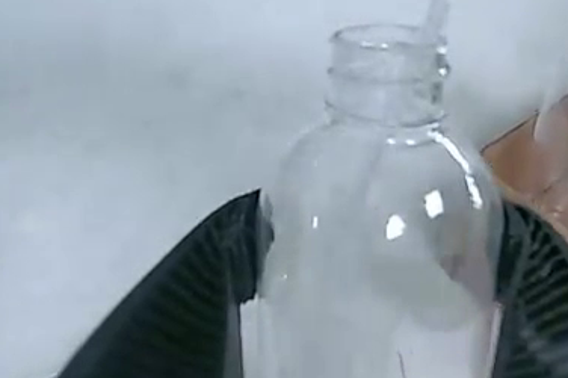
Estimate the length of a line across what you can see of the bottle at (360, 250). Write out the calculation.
Physical span ≈ 4.1 cm
Opposite edges: (271, 247), (497, 256)
Span in the image = √((497 - 271)² + (256 - 247)²) = 226 px
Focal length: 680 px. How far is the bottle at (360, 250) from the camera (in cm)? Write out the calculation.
Depth = focal length · physical span / span in the image = 680 · 4.1 / 226 = 12.3 cm
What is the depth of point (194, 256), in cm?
10.9
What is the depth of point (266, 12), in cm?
36.2
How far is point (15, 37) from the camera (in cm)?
32.7
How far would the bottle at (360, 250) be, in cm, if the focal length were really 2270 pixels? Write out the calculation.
Depth = focal length · physical span / span in the image = 2270 · 4.1 / 226 = 41.2 cm
